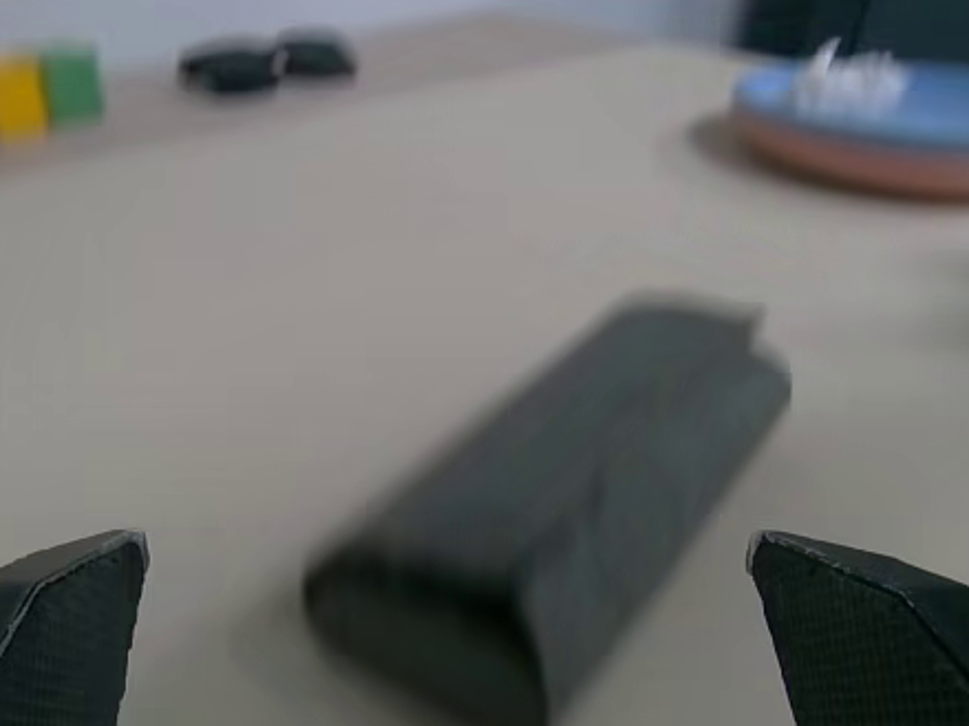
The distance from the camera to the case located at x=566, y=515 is 7.0 inches.
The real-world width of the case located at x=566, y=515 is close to 2.2 inches.
